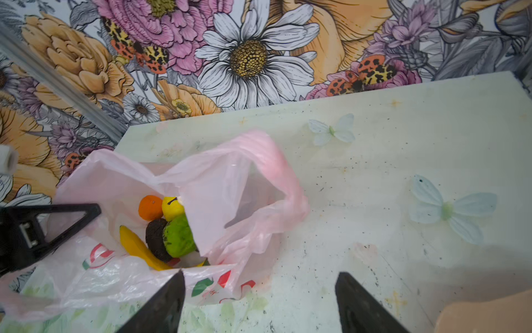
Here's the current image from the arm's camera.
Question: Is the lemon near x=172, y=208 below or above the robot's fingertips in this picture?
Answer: Above.

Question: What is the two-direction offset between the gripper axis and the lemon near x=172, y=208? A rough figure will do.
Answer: 7 in to the left and 6 in down.

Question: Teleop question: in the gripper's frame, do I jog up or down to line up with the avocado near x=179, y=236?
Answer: Down.

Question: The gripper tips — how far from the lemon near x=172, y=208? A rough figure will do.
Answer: 13 in.

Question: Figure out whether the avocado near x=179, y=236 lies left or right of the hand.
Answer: Left.

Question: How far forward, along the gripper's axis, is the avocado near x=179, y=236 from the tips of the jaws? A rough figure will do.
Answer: 8 in.

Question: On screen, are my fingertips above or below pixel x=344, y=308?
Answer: Above.

